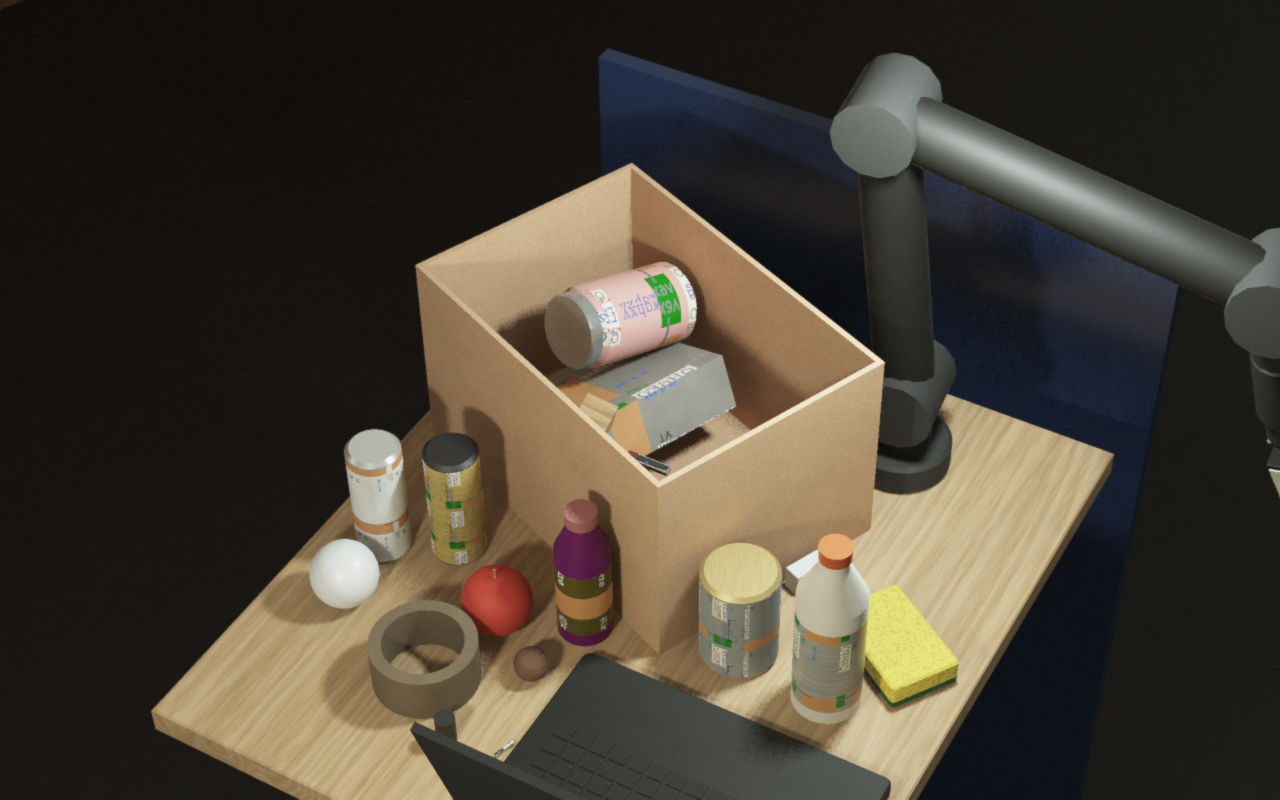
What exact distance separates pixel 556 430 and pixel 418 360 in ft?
5.541

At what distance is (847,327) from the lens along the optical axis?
2.496 m

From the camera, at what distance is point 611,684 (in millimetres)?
2056

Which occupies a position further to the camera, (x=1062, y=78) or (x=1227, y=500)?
(x=1062, y=78)

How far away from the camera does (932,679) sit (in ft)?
6.715

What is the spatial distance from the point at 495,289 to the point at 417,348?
59.71 inches

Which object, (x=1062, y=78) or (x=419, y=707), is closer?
(x=419, y=707)

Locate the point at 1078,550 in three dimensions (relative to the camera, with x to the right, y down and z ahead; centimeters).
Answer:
(48.9, 16.8, 252.5)

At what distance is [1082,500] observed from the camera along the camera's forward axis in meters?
2.235

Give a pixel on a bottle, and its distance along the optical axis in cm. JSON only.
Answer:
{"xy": [830, 635], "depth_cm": 195.3}

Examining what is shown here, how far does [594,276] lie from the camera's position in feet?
7.660

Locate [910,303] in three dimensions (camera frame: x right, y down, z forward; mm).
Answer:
(252, -90, 2110)

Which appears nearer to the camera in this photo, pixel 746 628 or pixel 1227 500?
pixel 746 628

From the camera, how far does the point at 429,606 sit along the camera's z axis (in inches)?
81.87

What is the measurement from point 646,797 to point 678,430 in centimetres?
40.1

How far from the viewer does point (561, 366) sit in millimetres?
2382

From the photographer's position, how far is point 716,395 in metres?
2.227

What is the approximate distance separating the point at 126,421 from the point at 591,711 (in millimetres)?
1794
